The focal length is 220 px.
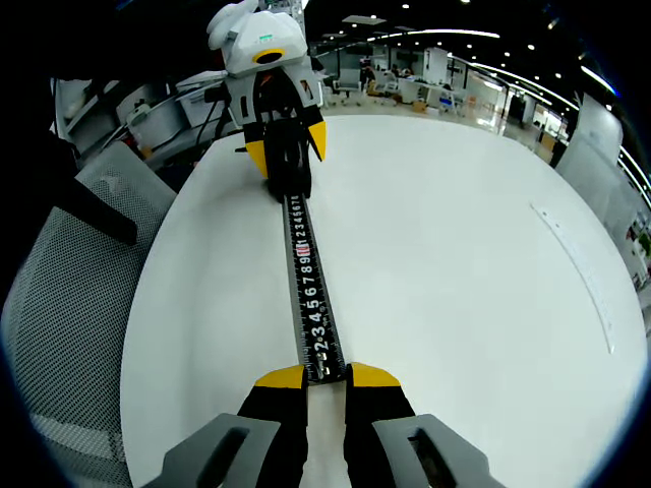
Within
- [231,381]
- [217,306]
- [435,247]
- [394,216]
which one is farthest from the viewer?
[394,216]

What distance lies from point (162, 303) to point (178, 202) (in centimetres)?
17.1

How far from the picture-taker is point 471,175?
0.840 feet

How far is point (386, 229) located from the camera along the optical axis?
0.624 ft

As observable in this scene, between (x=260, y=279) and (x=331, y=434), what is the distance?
0.124m

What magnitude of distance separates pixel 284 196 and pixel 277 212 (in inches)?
1.26

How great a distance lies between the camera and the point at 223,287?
0.160 meters

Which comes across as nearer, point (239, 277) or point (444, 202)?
point (239, 277)

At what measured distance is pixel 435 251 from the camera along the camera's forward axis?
0.565 ft

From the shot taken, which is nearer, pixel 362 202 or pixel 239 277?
pixel 239 277

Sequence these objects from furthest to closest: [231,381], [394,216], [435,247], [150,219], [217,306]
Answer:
[150,219]
[394,216]
[435,247]
[217,306]
[231,381]

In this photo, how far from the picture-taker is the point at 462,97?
9.010 feet

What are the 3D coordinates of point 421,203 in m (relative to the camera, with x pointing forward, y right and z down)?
(0.211, 0.100, -0.059)

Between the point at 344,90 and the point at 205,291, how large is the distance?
4.644m

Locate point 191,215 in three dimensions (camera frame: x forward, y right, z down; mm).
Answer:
(223, -168, -54)

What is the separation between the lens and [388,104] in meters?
3.144

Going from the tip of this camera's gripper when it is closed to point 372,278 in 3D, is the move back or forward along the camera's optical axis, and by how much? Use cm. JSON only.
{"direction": "forward", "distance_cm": 3.5}

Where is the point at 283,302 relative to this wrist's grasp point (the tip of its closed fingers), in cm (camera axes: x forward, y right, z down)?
(2.7, -3.7, -3.0)

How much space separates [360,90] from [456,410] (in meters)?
4.815

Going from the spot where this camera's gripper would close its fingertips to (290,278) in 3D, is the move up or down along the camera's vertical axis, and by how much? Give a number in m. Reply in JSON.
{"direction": "up", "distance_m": 0.047}

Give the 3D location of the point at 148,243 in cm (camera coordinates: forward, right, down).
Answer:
(23.8, -26.9, -2.3)

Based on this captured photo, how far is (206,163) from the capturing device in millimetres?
350

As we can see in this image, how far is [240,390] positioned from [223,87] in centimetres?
28.9

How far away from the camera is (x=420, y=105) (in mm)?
2882

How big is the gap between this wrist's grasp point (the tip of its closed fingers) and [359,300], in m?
0.044

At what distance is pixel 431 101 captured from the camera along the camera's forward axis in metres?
2.840
